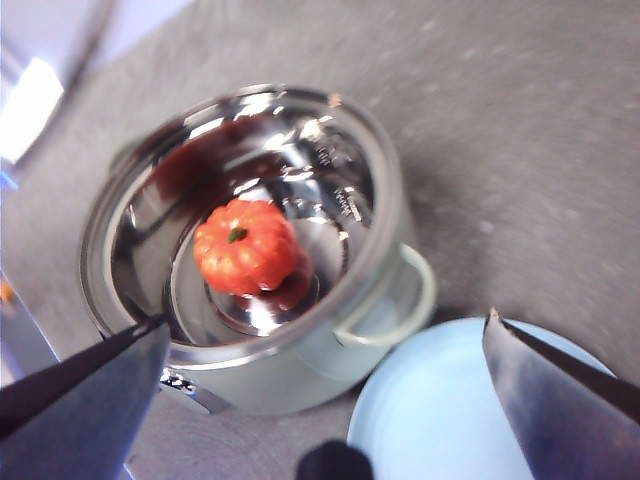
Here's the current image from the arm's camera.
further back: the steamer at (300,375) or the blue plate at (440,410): the blue plate
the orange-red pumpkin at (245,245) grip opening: 76 mm
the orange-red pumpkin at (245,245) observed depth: 329 mm
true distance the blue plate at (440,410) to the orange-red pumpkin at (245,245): 190 mm
